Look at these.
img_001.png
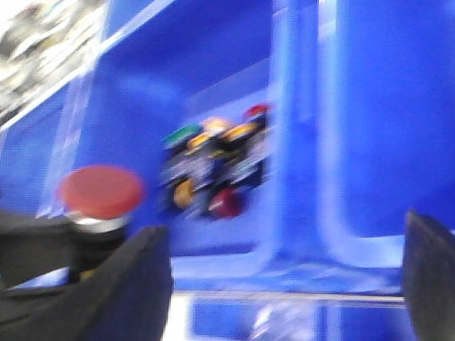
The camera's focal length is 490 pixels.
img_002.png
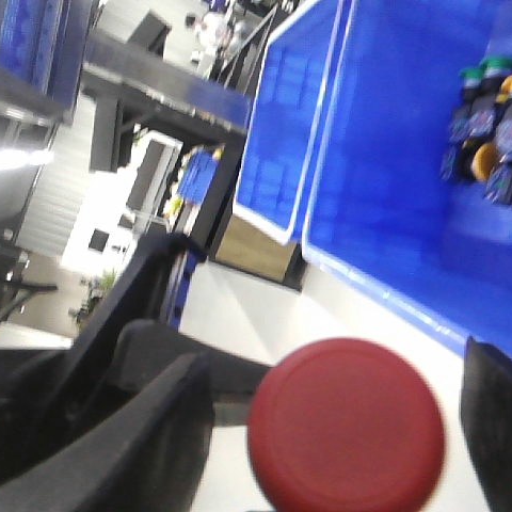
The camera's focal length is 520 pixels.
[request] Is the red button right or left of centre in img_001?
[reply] left
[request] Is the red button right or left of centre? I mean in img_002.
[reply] right
